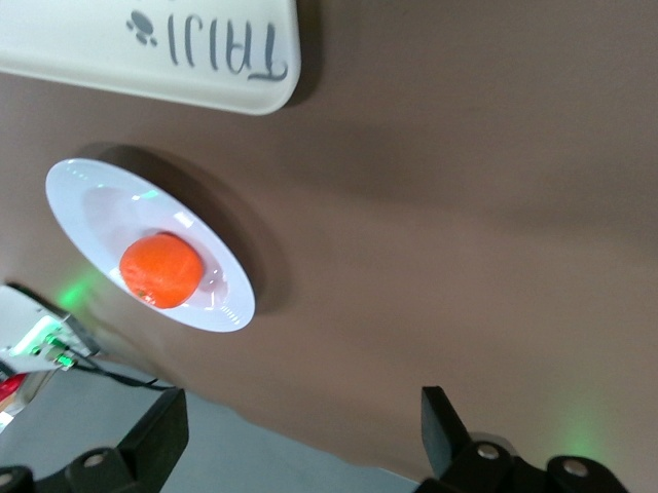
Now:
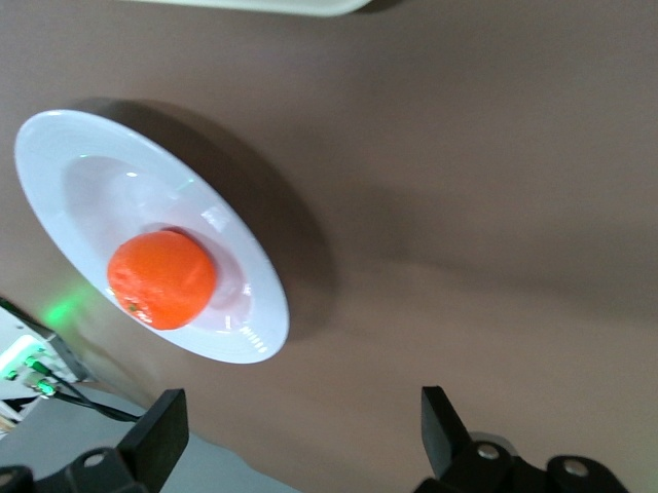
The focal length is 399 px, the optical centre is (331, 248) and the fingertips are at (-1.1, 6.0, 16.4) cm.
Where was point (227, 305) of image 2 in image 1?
[211, 289]
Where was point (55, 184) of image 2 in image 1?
[76, 205]
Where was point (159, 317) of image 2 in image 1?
[161, 300]
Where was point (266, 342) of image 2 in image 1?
[240, 316]
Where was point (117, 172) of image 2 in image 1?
[123, 196]
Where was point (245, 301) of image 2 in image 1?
[223, 286]
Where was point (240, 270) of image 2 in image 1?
[217, 263]
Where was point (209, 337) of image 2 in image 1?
[198, 313]
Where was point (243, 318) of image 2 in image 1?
[223, 299]
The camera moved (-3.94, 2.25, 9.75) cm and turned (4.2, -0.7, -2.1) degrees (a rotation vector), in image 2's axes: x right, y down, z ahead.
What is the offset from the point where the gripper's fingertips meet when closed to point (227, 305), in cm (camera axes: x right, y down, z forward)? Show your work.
In image 1: (211, 289)
Lens distortion: small
Corrected for the turn = (211, 289) rotated by (-4.2, 0.7, 2.1) degrees = (213, 314)
Shift in x = 213 - 227 = -14 px
Pixels from centre = 213 - 331 = -118 px
Depth = (focal length * move right - pixels from centre * move ahead) / shift = (399 * (-3.94) - (-118) * 9.75) / (-14) = (-1572.06 - (-1150.5)) / (-14) = -421.56 / (-14) = 30.1 cm
Right of the camera = (x - centre x) * depth / focal length = (227 - 331) * 30.1 / 399 = -7.8 cm
Down from the camera = (y - centre y) * depth / focal length = (305 - 248) * 30.1 / 399 = 4.3 cm
Offset = (right, down, depth) - fingertips = (-7.8, 4.3, 30.1) - (-1.1, 6.0, 16.4) = (-6.7, -1.7, 13.7) cm
Would the fingertips close on that exact spot? no
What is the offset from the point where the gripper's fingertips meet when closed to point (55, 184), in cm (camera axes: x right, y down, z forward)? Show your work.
In image 1: (76, 205)
Lens distortion: small
Corrected for the turn = (76, 205) rotated by (-4.2, 0.7, 2.1) degrees = (85, 226)
Shift in y = 226 - 184 = 42 px
Pixels from centre = 226 - 248 = -22 px
Depth = (focal length * move down - pixels from centre * move ahead) / shift = (399 * 2.25 - (-22) * 9.75) / 42 = (897.75 - (-214.5)) / 42 = 1112.25 / 42 = 26.5 cm
Right of the camera: about -18.6 cm
Down from the camera: about -4.3 cm
Offset = (right, down, depth) - fingertips = (-18.6, -4.3, 26.5) - (-1.1, 6.0, 16.4) = (-17.5, -10.3, 10.1) cm
Would the fingertips close on that exact spot? no
